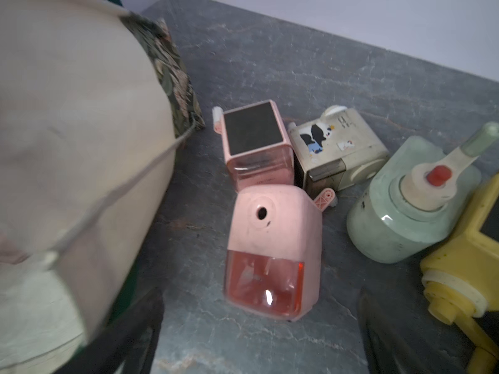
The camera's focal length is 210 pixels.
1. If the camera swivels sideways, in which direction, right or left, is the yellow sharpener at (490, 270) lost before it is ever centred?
left
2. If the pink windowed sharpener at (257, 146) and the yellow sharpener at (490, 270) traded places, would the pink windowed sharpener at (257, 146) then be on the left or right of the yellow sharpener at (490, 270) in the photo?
right
